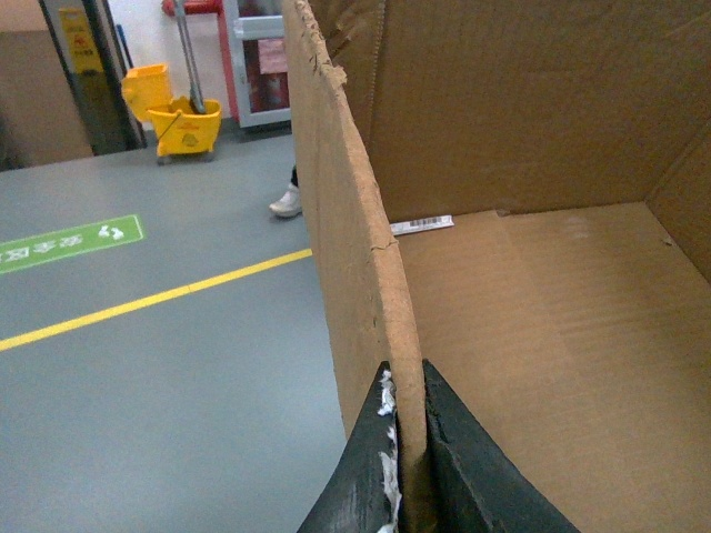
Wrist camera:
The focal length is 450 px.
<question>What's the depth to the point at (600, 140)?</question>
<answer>32.7 cm</answer>
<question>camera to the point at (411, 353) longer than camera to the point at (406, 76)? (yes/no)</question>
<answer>no</answer>
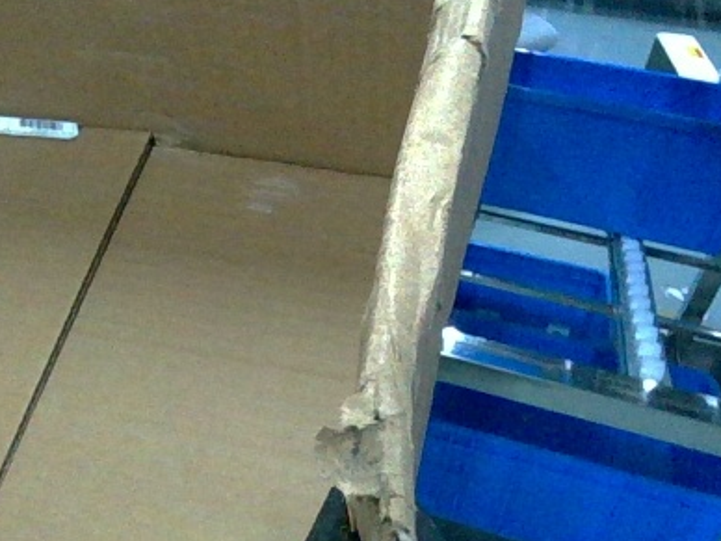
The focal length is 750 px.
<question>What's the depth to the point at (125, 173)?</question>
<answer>35.3 cm</answer>
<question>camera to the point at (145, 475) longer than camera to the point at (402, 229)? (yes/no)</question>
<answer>yes</answer>
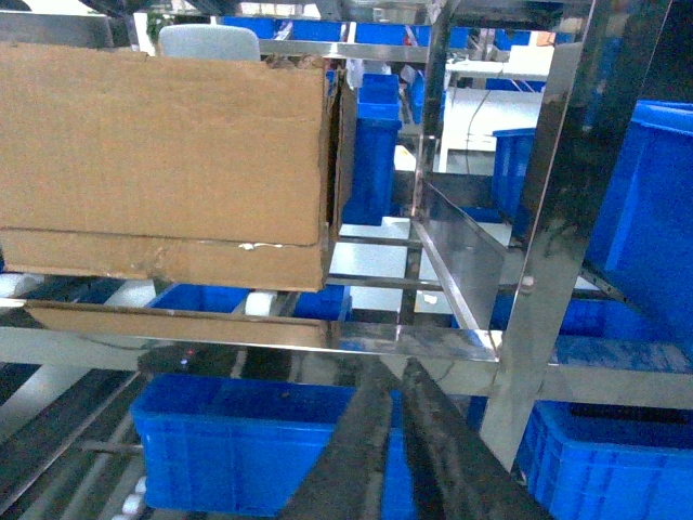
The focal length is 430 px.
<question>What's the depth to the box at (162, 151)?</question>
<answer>34.6 cm</answer>
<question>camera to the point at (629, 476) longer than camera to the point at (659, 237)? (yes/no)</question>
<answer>yes</answer>
